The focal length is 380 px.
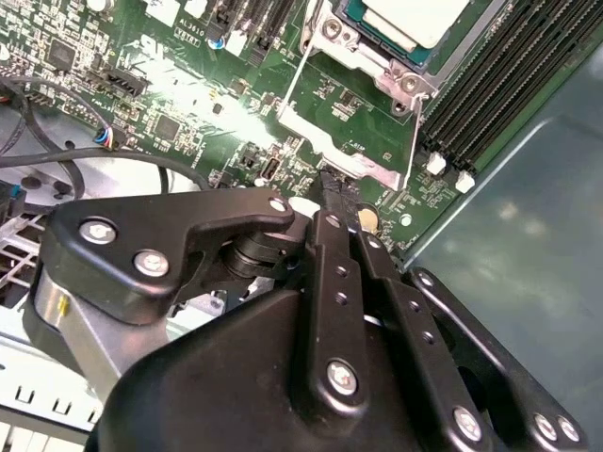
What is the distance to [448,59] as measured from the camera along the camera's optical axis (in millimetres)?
179

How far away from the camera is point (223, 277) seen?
0.353ft

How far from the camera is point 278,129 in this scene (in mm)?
201

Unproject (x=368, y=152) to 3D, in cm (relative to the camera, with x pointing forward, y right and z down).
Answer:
(20.8, 3.8, -4.0)

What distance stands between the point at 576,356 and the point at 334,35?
16.0 cm

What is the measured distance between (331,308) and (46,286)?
0.055 m

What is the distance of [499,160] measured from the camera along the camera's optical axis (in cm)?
20.4

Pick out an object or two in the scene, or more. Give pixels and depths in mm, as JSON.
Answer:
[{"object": "silver plate", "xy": [330, 141], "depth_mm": 196}, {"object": "cpu cover", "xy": [377, 66], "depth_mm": 179}]

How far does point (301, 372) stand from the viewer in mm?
63

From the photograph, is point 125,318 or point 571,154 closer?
point 125,318

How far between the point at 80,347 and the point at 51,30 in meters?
0.177

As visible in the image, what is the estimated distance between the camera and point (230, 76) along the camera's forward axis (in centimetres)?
18.7

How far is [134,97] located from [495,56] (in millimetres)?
181

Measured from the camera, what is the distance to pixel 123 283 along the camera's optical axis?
6.4cm

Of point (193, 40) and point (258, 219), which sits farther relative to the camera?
point (193, 40)

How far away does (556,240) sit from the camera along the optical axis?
153 millimetres

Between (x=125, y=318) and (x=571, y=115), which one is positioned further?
(x=571, y=115)

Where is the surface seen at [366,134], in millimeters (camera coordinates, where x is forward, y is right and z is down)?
(202, 36, -49)
